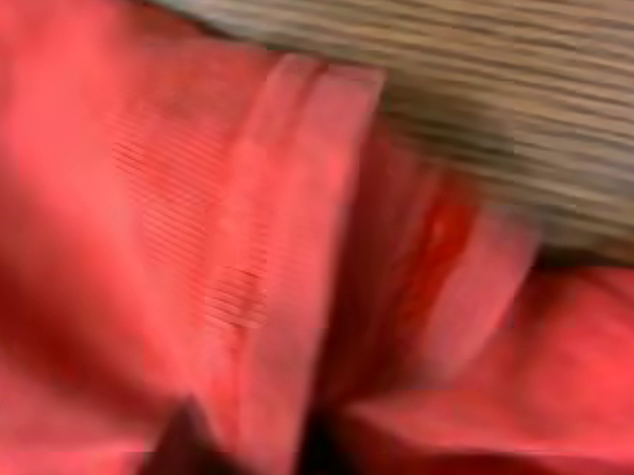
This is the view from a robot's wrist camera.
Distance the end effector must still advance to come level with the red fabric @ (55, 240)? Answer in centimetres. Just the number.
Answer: 2.9
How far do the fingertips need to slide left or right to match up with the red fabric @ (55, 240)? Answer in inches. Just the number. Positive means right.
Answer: -1.5
